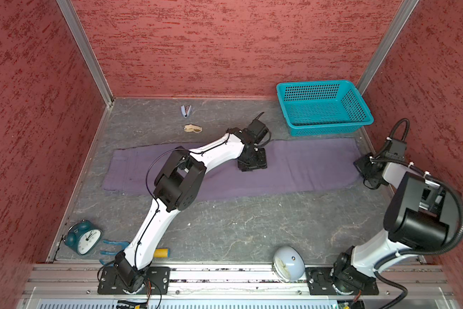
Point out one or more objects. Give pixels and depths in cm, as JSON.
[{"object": "teal plastic basket", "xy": [323, 106], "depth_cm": 121.4}, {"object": "white dome object", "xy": [287, 261], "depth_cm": 71.6}, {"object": "small blue grey clip", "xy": [185, 109], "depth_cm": 117.1}, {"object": "small tan wooden object", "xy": [190, 127], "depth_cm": 110.4}]
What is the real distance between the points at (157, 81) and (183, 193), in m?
0.74
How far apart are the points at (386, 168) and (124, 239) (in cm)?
80.9
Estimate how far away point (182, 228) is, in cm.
85.7
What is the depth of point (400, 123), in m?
0.78
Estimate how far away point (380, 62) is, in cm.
107.9
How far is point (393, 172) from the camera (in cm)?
64.5
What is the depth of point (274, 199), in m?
0.92
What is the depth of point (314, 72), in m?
1.15
